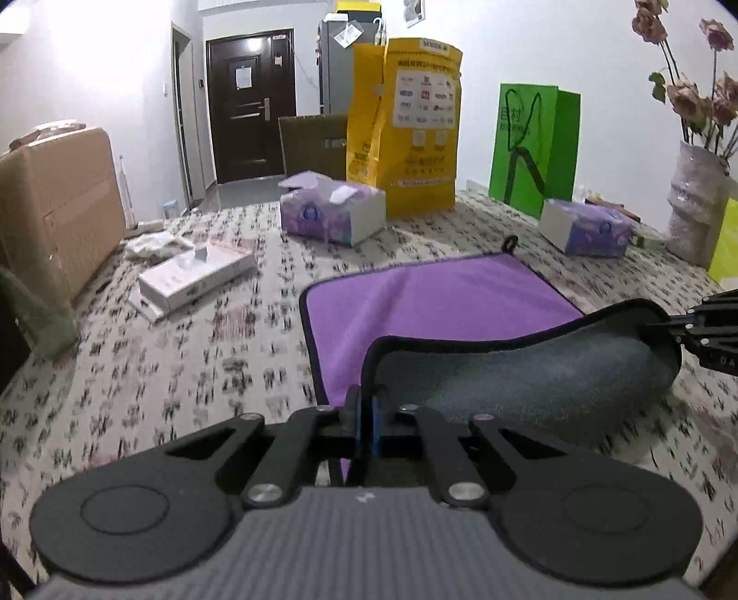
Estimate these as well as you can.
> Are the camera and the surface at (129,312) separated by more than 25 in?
No.
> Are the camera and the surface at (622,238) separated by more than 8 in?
Yes.
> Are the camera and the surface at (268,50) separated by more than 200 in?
No.
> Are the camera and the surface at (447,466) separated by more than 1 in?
Yes.
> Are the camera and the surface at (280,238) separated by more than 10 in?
Yes.
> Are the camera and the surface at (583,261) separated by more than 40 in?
No.
